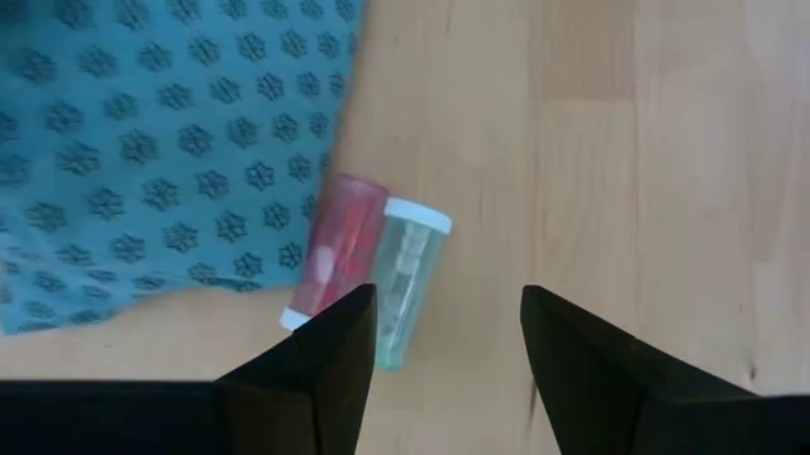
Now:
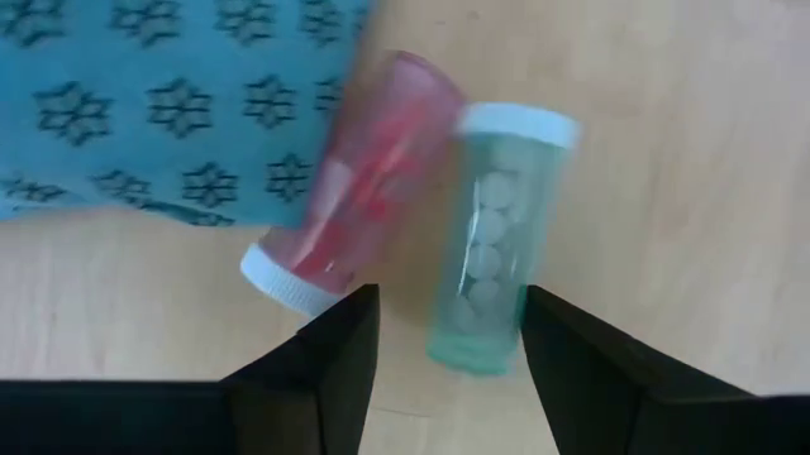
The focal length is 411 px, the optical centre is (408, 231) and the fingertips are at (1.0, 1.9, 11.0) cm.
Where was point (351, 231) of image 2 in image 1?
[342, 287]
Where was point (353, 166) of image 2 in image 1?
[334, 247]
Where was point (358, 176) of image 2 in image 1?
[338, 253]
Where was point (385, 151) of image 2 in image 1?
[349, 234]
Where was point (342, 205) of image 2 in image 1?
[333, 273]
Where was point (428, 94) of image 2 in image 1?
[367, 196]
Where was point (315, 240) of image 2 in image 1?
[321, 296]
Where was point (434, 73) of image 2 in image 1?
[370, 183]
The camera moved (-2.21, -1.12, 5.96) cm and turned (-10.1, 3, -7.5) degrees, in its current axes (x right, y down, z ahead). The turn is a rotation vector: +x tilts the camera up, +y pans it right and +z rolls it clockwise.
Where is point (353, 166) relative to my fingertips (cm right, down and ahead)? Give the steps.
Same point in image 1: (334, 247)
Lens distortion: small
With the camera's turn undone = (334, 247) rotated by (10.1, -3, 7.5) degrees = (314, 163)
Shift in x = 314 - 353 = -39 px
Pixels from centre = 314 - 408 = -94 px
Depth = (focal length * move right - pixels from centre * move ahead) / shift = (411 * (-2.21) - (-94) * 5.96) / (-39) = (-908.31 - (-560.24)) / (-39) = -348.07 / (-39) = 8.9 cm
Right of the camera = (x - centre x) * depth / focal length = (353 - 408) * 8.9 / 411 = -1.2 cm
Down from the camera = (y - centre y) * depth / focal length = (166 - 231) * 8.9 / 411 = -1.4 cm
Offset = (right, down, depth) - fingertips = (-1.2, -1.4, 8.9) - (1.0, 1.9, 11.0) = (-2.2, -3.3, -2.1) cm
Between the fingers? no
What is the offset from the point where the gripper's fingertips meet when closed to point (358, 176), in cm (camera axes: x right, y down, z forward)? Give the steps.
Same point in image 1: (338, 253)
Lens distortion: small
With the camera's turn undone = (338, 253) rotated by (10.1, -3, 7.5) degrees = (317, 169)
Shift in x = 317 - 358 = -41 px
Pixels from centre = 317 - 408 = -91 px
Depth = (focal length * move right - pixels from centre * move ahead) / shift = (411 * (-2.21) - (-91) * 5.96) / (-41) = (-908.31 - (-542.36)) / (-41) = -365.95 / (-41) = 8.9 cm
Right of the camera = (x - centre x) * depth / focal length = (358 - 408) * 8.9 / 411 = -1.1 cm
Down from the camera = (y - centre y) * depth / focal length = (176 - 231) * 8.9 / 411 = -1.2 cm
Offset = (right, down, depth) - fingertips = (-1.1, -1.2, 8.9) - (1.0, 1.9, 11.0) = (-2.1, -3.1, -2.1) cm
Between the fingers? no
